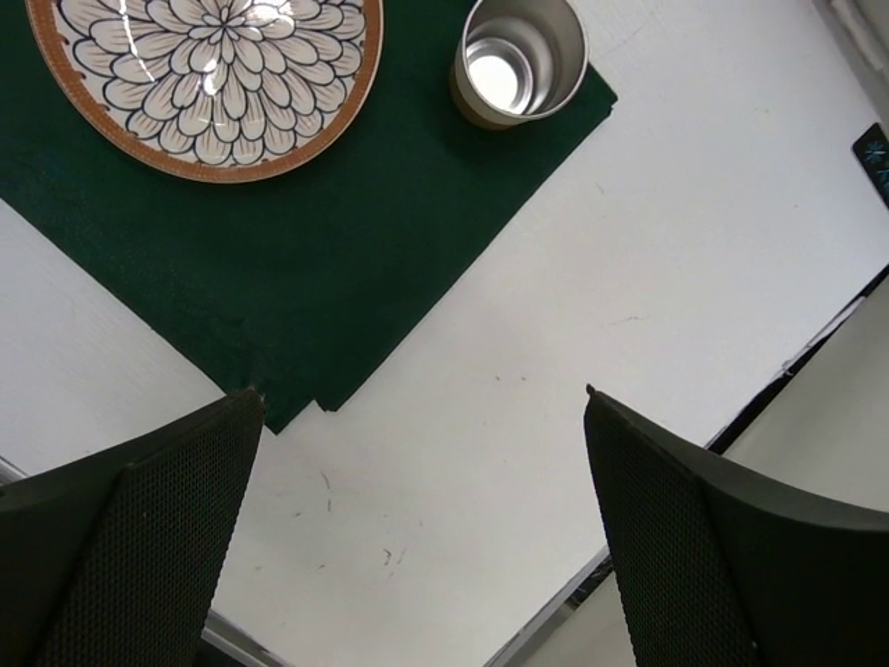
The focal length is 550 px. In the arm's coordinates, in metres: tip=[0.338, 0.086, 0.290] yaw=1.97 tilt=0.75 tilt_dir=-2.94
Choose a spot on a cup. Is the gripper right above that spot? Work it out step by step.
Cup: at (520, 63)
Going straight down, the gripper lands at: (371, 307)
Gap right in the picture ~ 0.111 m
Gap up in the picture ~ 0.180 m
Picture right, in the arm's axes = (cos(yaw), sin(yaw)) = (cos(1.97), sin(1.97)) = (-0.389, 0.921)
Picture up, in the arm's axes = (-sin(yaw), cos(yaw)) = (-0.921, -0.389)
Move = gap right * picture right + gap up * picture up = 0.111 * (-0.389, 0.921) + 0.180 * (-0.921, -0.389) = (-0.209, 0.032) m
Target = tip + move = (0.338, 0.086) + (-0.209, 0.032) = (0.129, 0.118) m
Length of the move = sqrt((-0.209)**2 + 0.032**2) = 0.211 m
Lined up (within 0.02 m)? 0.211 >= 0.02, so no
